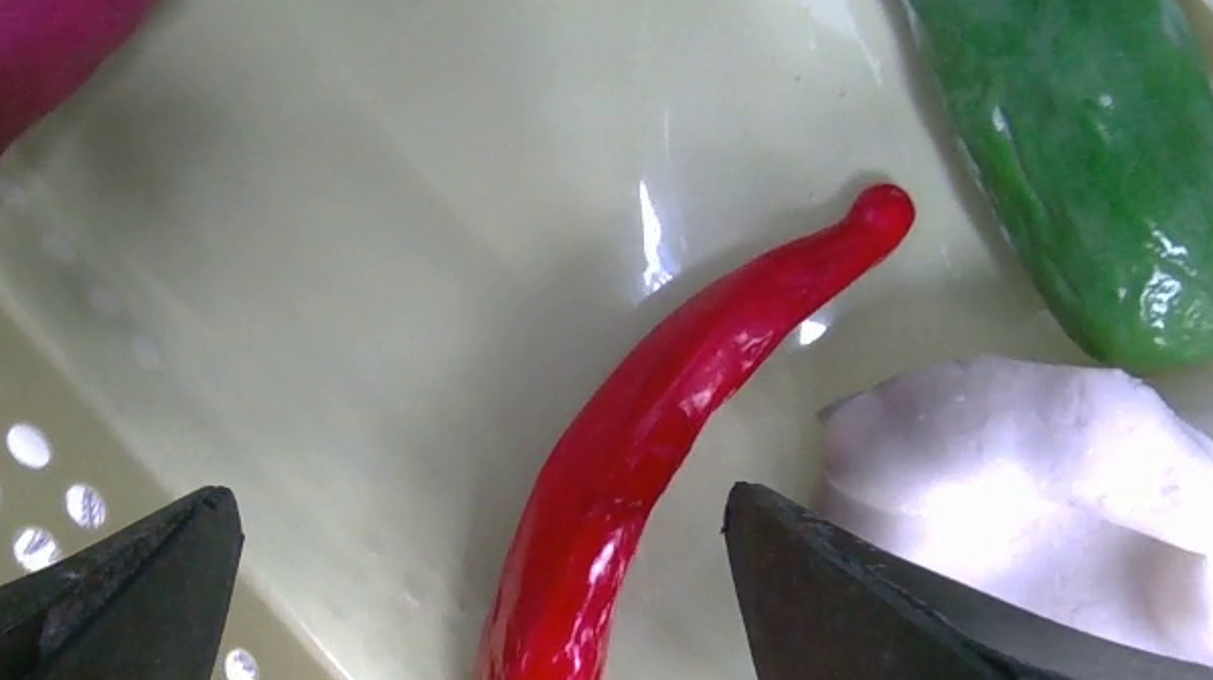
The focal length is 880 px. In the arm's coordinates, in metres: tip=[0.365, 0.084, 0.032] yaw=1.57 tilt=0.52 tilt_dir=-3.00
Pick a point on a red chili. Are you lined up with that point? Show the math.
Red chili: at (624, 446)
Spot straight below the gripper: (494, 446)
Offset right in the image ~ 0.024 m
Offset up in the image ~ 0.010 m
Image right, in the arm's axes = (cos(yaw), sin(yaw)) = (cos(1.57), sin(1.57)) = (0.001, 1.000)
Image up, in the arm's axes = (-sin(yaw), cos(yaw)) = (-1.000, 0.001)
Move = offset right * image right + offset up * image up = 0.024 * (0.001, 1.000) + 0.010 * (-1.000, 0.001) = (-0.010, 0.024) m
Goal = tip + move = (0.365, 0.084) + (-0.010, 0.024) = (0.355, 0.108) m
Distance to move = sqrt((-0.010)**2 + 0.024**2) = 0.026 m
Lined up (within 0.02 m)? 0.026 >= 0.02, so no
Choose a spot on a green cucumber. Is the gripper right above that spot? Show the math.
Green cucumber: at (1118, 173)
Spot straight below the gripper: (494, 446)
Offset right in the image ~ 0.089 m
Offset up in the image ~ 0.056 m
Image right, in the arm's axes = (cos(yaw), sin(yaw)) = (cos(1.57), sin(1.57)) = (0.001, 1.000)
Image up, in the arm's axes = (-sin(yaw), cos(yaw)) = (-1.000, 0.001)
Move = offset right * image right + offset up * image up = 0.089 * (0.001, 1.000) + 0.056 * (-1.000, 0.001) = (-0.056, 0.089) m
Goal = tip + move = (0.365, 0.084) + (-0.056, 0.089) = (0.309, 0.173) m
Distance to move = sqrt((-0.056)**2 + 0.089**2) = 0.105 m
Lined up (within 0.02 m)? 0.105 >= 0.02, so no
